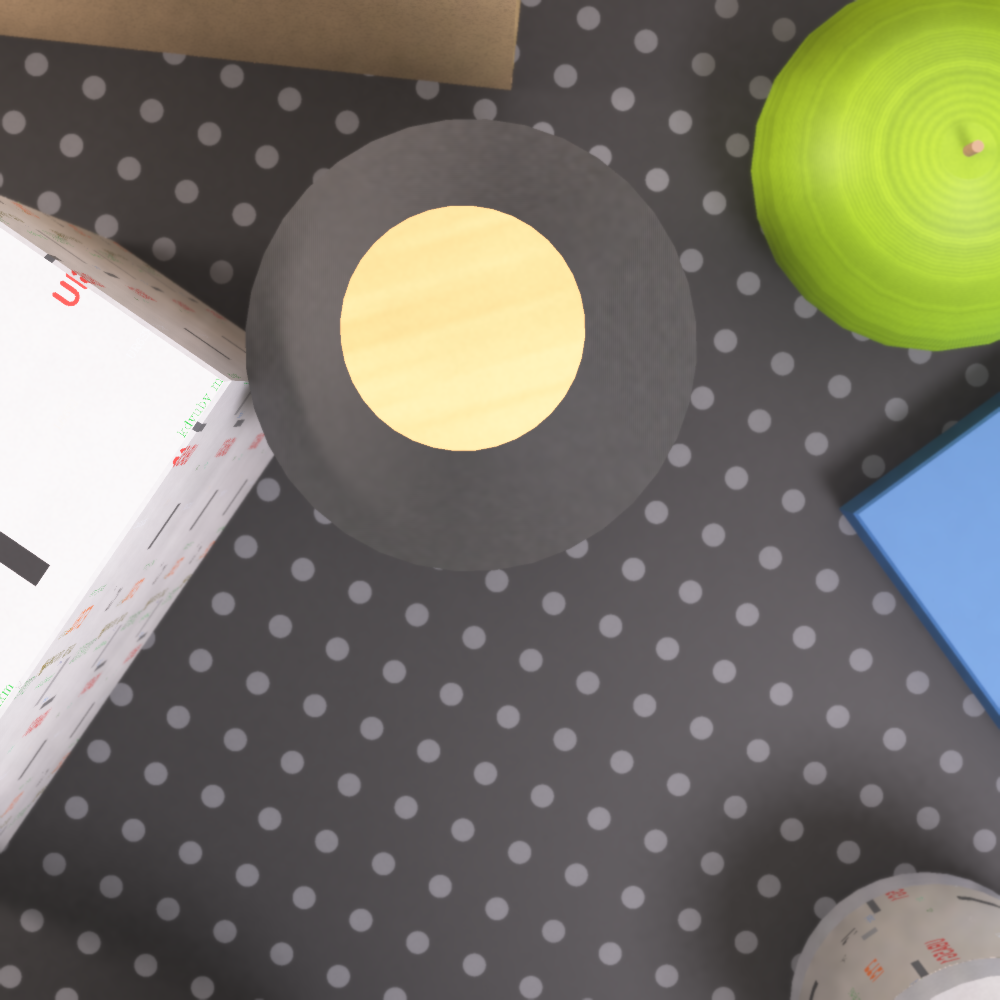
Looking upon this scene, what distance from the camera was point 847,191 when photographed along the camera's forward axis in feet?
1.766

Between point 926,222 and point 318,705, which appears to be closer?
point 926,222

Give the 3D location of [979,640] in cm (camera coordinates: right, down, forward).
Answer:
(11.2, 3.3, 58.6)

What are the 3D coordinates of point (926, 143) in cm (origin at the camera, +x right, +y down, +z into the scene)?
(9.0, -7.5, 53.2)

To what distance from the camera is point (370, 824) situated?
61.4 cm

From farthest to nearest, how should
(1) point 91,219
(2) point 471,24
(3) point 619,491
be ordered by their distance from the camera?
(1) point 91,219 → (2) point 471,24 → (3) point 619,491

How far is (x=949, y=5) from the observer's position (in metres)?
0.543

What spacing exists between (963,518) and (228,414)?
21.9cm

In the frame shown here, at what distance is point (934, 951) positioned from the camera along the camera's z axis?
1.759 ft

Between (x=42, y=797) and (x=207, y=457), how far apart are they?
195mm

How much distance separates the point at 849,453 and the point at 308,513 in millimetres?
132

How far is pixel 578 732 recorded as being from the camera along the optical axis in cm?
61.3

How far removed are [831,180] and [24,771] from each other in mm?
211

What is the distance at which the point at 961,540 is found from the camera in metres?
0.585

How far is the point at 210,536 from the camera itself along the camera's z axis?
58.5 centimetres

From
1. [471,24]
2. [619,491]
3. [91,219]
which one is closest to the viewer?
[619,491]

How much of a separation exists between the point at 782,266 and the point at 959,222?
0.165 ft

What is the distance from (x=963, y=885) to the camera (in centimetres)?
60.3

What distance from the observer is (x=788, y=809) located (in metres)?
0.614

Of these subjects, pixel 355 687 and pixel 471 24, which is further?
pixel 355 687

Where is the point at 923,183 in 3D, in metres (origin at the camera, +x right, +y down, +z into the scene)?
(0.090, -0.067, 0.533)

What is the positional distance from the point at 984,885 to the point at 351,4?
0.270m

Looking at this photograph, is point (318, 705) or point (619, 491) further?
point (318, 705)
